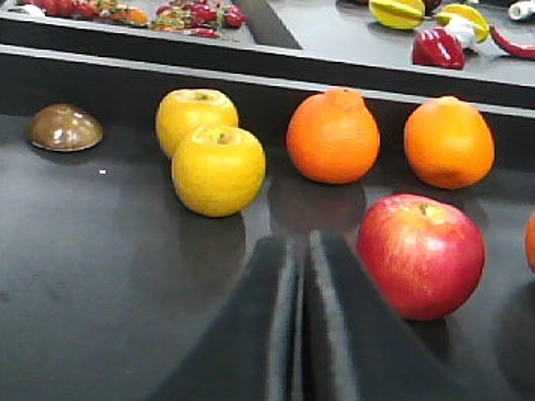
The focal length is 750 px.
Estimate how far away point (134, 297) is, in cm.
54.0
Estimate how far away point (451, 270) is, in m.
0.542
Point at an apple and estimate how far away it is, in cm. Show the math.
Pixel: (421, 251)
Edge pixels: (373, 205), (466, 297)
Span in pixels = √((466 - 373)² + (297 - 205)²) = 131 px
Actual span ≈ 9.6 cm
Distance from the camera = focal length × actual span / span in pixels = 750 × 9.6 / 131 = 55.0 cm
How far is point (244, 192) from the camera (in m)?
0.651
